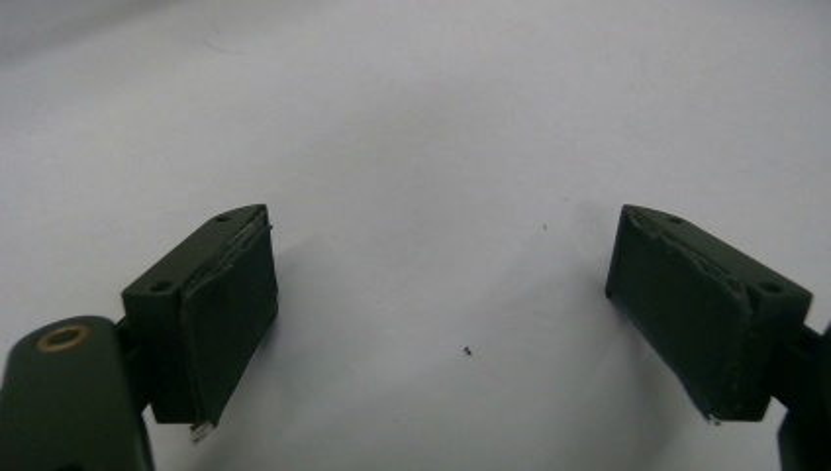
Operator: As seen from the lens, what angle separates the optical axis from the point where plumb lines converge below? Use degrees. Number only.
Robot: 25
